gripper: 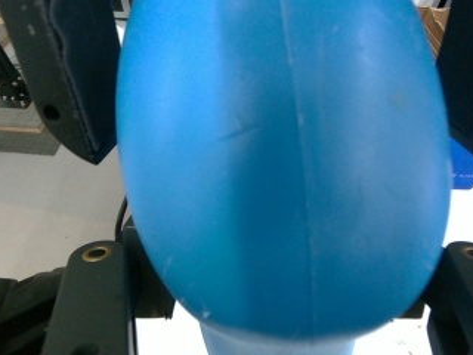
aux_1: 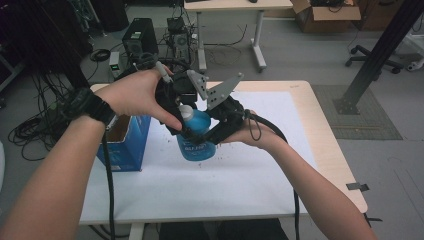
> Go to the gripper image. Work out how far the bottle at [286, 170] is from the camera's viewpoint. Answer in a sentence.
The distance from the camera to the bottle at [286, 170] is 2.0 in.
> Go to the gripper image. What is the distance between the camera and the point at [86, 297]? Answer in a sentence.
The z-distance from the camera to the point at [86, 297] is 2.4 in.
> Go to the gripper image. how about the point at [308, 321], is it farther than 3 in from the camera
No
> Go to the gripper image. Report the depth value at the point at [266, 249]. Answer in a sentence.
Relative to the camera, the point at [266, 249] sits at a depth of 2.1 in.
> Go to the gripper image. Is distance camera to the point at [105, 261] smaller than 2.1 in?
No
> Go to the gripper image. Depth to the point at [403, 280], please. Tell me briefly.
The camera depth at the point at [403, 280] is 2.4 in.
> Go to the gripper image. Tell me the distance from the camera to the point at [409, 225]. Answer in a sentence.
Looking through the camera, the point at [409, 225] is about 2.3 in away.
